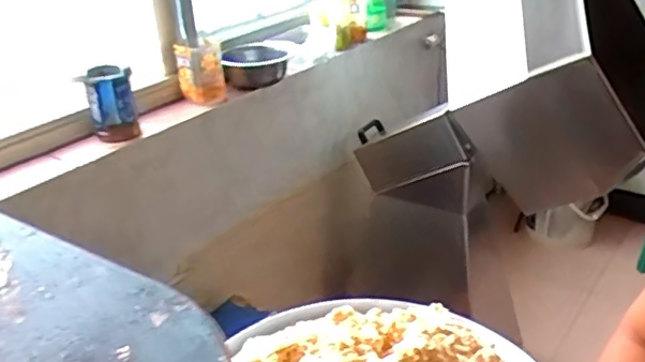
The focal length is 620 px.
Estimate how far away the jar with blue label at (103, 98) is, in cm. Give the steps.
Edge pixels: (100, 65), (113, 142)
Actual size ≈ 16.6 cm
Size in the image = √((113 − 100)² + (142 − 65)²) = 78 px
Depth = focal length × actual size ÷ size in the image = 620 × 16.6 ÷ 78 = 131.9 cm
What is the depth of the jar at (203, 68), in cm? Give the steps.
Edge pixels: (202, 41), (212, 104)
Actual size ≈ 15.2 cm
Size in the image = √((212 − 202)² + (104 − 41)²) = 64 px
Depth = focal length × actual size ÷ size in the image = 620 × 15.2 ÷ 64 = 147.2 cm
